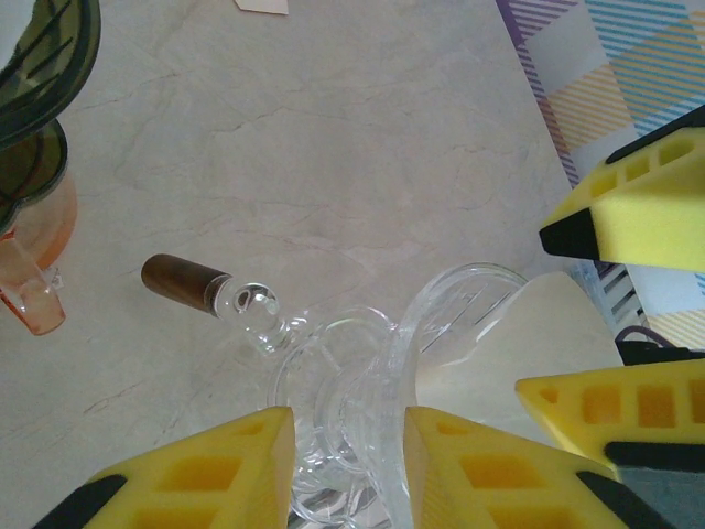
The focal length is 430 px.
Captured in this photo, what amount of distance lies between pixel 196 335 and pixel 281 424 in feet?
0.683

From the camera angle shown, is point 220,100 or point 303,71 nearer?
point 220,100

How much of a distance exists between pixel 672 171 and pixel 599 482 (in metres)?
0.120

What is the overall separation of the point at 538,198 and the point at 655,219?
0.413 metres

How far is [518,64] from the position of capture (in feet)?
1.913

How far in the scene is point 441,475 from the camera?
0.207 feet

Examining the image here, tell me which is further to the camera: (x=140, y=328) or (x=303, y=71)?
(x=303, y=71)

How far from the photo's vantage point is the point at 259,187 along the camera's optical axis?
318 mm

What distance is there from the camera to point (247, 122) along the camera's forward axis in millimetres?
325

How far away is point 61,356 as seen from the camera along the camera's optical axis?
0.229 metres

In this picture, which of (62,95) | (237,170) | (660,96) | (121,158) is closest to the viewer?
(62,95)

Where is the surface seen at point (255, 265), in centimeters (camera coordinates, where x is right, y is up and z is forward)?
(-6.4, 0.1, 30.3)

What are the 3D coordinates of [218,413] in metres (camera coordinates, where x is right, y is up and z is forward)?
(-0.079, -0.092, 0.268)

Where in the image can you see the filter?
[518,353]

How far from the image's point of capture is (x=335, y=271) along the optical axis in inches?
13.37

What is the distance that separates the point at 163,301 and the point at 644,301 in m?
0.651

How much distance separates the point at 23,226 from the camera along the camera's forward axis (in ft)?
0.752

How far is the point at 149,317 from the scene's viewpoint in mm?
257
